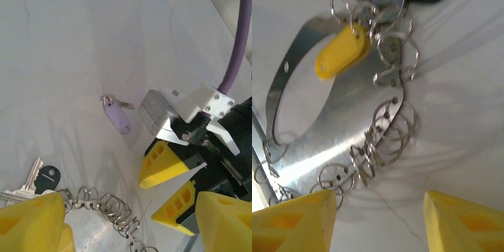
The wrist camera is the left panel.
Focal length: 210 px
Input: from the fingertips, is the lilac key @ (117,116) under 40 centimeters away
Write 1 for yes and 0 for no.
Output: 1
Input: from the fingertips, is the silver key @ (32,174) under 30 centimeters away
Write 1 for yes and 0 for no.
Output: 1
